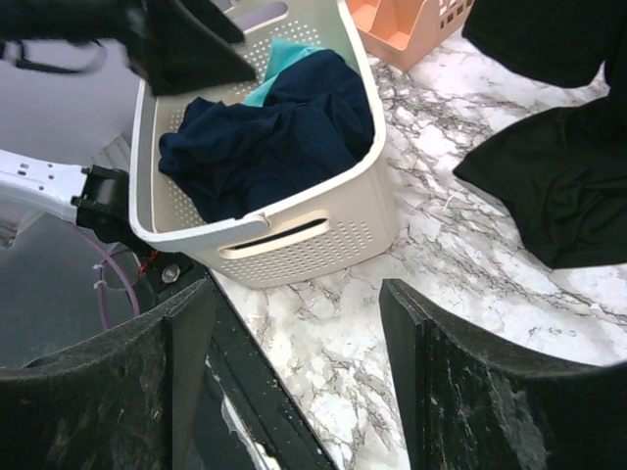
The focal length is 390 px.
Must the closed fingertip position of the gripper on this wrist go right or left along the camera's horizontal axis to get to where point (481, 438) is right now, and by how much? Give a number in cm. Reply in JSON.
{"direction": "right", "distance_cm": 3.6}

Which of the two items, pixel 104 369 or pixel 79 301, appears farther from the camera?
pixel 79 301

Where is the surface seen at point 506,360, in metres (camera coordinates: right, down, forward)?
(0.034, 0.022, 0.069)

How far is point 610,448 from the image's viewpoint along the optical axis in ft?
0.14

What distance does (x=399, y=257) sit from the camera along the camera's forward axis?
0.48 meters

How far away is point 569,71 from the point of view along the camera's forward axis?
1.202ft

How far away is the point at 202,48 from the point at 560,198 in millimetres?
402

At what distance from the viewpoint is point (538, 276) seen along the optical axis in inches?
16.48

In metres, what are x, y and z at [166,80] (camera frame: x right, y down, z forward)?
(-0.113, -0.118, 0.289)

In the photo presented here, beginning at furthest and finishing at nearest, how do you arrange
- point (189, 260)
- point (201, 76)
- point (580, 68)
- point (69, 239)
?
point (69, 239) → point (189, 260) → point (580, 68) → point (201, 76)

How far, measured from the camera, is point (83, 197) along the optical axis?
0.48 m

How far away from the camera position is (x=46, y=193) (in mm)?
462

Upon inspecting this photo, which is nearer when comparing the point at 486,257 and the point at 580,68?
the point at 580,68

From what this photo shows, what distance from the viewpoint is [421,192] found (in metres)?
0.51

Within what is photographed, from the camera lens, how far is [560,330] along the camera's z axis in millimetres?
390

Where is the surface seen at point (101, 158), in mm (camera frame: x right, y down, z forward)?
(-426, -157, 762)

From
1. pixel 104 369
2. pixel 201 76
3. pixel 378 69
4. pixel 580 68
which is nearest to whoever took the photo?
pixel 104 369

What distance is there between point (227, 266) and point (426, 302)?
0.34m

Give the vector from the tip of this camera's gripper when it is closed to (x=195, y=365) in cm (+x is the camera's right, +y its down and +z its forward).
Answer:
(-3.1, 2.2, -2.9)

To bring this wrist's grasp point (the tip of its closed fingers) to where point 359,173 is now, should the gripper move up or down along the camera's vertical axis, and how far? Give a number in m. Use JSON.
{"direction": "up", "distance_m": 0.070}

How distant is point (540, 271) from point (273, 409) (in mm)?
339

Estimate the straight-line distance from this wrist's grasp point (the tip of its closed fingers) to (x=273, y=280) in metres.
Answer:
0.34

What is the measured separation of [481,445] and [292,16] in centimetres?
60.0

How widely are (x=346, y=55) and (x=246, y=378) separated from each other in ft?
1.47

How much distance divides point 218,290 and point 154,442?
46.7cm

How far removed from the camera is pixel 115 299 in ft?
1.95
